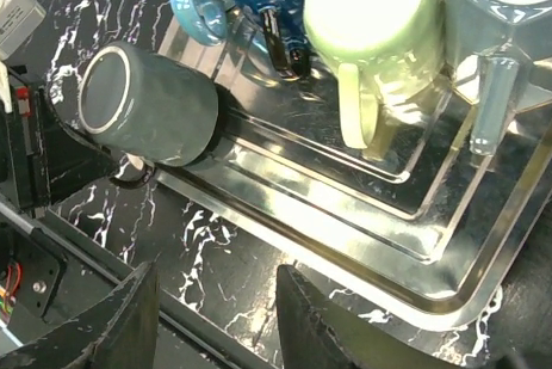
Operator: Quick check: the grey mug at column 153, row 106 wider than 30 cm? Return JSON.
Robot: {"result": false}
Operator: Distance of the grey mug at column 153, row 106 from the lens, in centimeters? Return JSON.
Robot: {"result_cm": 35.9}
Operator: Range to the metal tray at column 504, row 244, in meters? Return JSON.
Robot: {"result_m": 0.304}
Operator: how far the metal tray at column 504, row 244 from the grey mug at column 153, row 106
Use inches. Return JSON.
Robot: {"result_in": 10.4}
